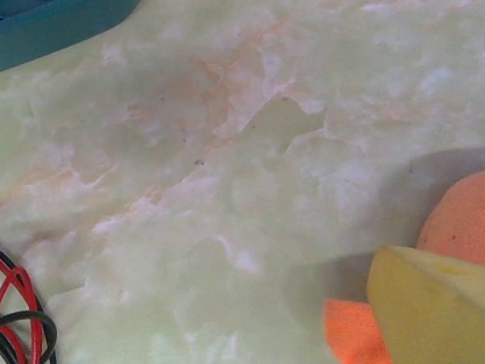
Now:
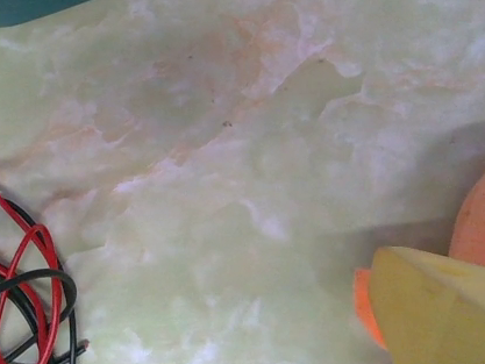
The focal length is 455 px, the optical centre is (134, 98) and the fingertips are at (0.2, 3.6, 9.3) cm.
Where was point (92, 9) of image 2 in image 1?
[68, 56]
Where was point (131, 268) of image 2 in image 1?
[111, 307]
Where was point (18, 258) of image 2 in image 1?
out of view
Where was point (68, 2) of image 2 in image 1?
[45, 50]
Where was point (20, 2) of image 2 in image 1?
[0, 52]
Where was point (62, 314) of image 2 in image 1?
[42, 357]
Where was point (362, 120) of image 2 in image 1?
[326, 154]
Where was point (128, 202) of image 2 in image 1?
[106, 242]
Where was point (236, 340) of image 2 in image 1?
out of view
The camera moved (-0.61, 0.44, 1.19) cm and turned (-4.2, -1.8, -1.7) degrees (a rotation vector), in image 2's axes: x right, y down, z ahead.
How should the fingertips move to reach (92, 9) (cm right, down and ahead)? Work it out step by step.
In image 1: (68, 56)
Lens distortion: small, but there's too little parallax to triangulate reliably
Estimated depth ≈ 26.5 cm
Right of the camera = (x - centre x) · depth / focal length = (92 - 134) · 26.5 / 455 = -2.4 cm
Down from the camera = (y - centre y) · depth / focal length = (9 - 98) · 26.5 / 455 = -5.2 cm
Offset = (right, down, depth) - fingertips = (-2.4, -5.2, 26.5) - (0.2, 3.6, 9.3) = (-2.6, -8.8, 17.2) cm
Is that point where the fingertips would close? no
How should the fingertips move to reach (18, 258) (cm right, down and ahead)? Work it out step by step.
In image 1: out of view, so can't triangulate
Estimated depth ≈ 22.3 cm
Right of the camera = (x - centre x) · depth / focal length = (18 - 134) · 22.3 / 455 = -5.7 cm
Down from the camera = (y - centre y) · depth / focal length = (258 - 98) · 22.3 / 455 = 7.8 cm
Offset = (right, down, depth) - fingertips = (-5.7, 7.8, 22.3) - (0.2, 3.6, 9.3) = (-5.9, 4.2, 13.0) cm
Is that point where the fingertips would close? no
